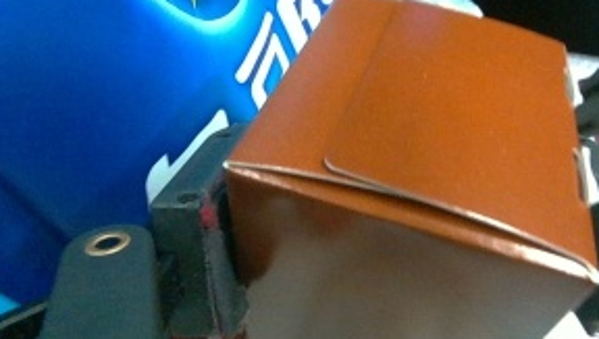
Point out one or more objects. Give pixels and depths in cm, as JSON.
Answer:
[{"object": "brown carton", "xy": [412, 150], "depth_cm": 7.1}]

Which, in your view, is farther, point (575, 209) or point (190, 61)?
point (190, 61)

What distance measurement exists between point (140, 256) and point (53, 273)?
0.030 metres

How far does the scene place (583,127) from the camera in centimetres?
22.8

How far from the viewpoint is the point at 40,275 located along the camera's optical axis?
0.086 meters

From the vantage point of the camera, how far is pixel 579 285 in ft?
0.195

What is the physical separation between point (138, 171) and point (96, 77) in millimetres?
21

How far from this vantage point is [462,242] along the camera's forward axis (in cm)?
6.3

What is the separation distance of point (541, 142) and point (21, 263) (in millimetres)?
91

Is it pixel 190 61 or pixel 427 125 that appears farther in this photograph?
pixel 190 61

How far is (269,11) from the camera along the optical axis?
0.446 ft

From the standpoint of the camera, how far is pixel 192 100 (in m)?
0.104

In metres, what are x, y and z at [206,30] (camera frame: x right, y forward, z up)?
(-0.022, 0.108, 0.033)

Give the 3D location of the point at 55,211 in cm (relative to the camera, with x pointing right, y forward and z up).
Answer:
(-4.2, 8.4, -0.7)

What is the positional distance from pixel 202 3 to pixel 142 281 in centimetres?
6.9

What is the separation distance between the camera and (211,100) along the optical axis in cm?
11.0

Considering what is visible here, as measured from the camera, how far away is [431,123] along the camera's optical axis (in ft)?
0.249

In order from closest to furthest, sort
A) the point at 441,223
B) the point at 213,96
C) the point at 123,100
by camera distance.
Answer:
the point at 441,223 → the point at 123,100 → the point at 213,96
